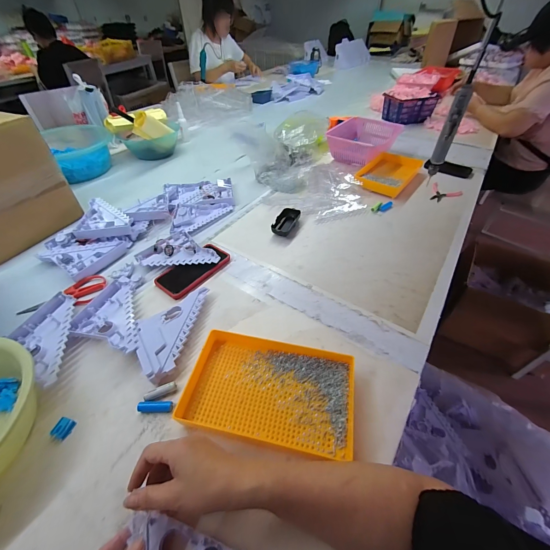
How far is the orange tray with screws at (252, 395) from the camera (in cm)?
42.1
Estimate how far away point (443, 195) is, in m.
0.838
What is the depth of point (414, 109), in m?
1.224
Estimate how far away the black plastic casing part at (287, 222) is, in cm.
72.8
